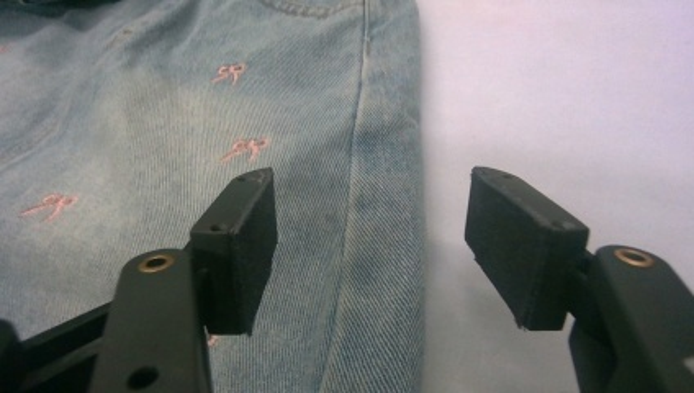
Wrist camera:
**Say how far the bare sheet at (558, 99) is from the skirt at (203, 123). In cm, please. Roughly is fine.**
15

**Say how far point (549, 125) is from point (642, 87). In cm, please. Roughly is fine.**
4

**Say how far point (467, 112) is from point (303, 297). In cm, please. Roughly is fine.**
10

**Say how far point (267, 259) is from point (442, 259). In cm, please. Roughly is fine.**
5

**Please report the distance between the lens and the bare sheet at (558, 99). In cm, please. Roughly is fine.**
14

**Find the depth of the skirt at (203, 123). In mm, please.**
156

